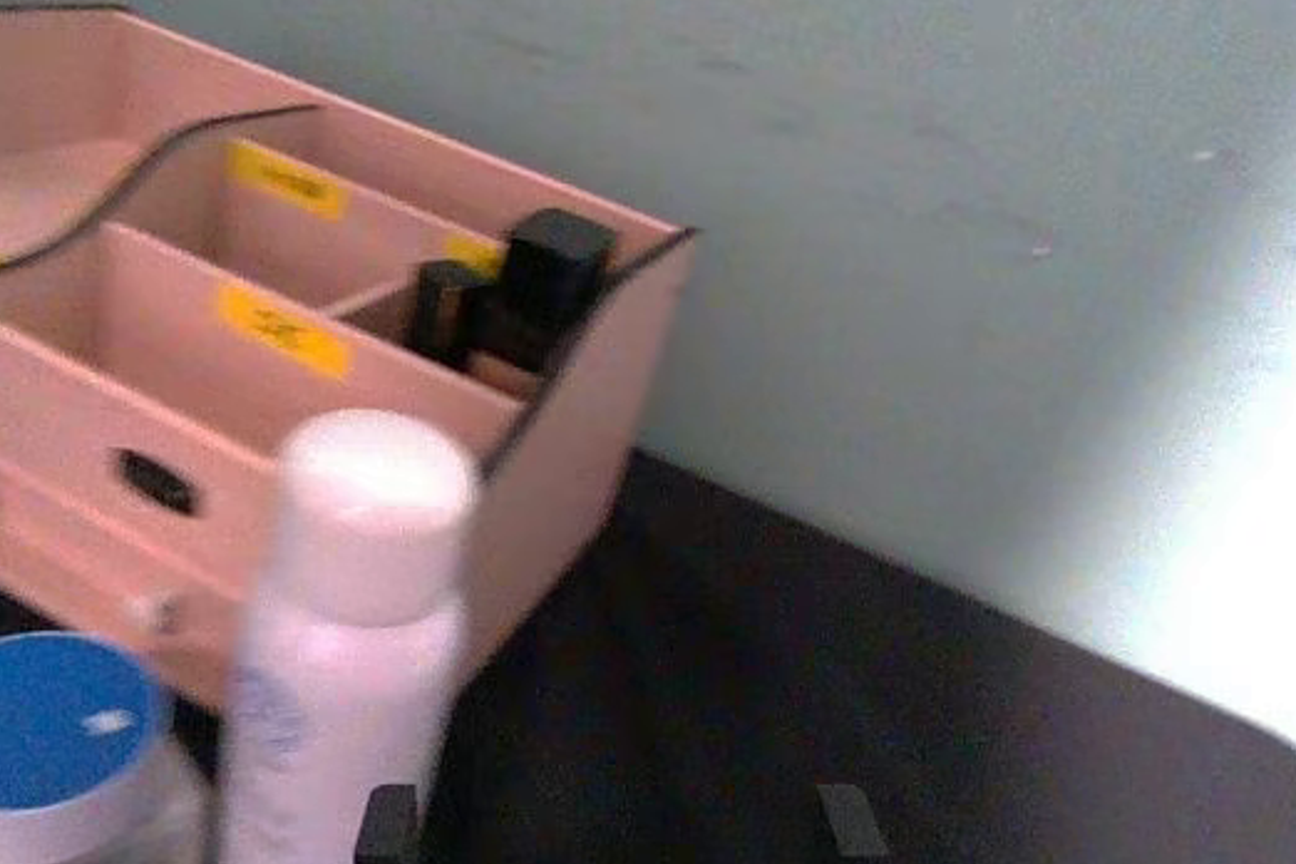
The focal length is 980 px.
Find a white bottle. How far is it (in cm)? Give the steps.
Pixel: (338, 684)
Edge pixels: (229, 684), (444, 723)
Size in the image = √((444 - 229)² + (723 - 684)²) = 219 px
Actual size ≈ 4.3 cm
Depth = focal length · actual size / size in the image = 980 · 4.3 / 219 = 19.2 cm
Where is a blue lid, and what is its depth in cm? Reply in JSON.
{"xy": [31, 765], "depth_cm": 20.9}
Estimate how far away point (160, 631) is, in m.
0.310
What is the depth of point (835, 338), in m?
0.452
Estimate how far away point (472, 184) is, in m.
0.381
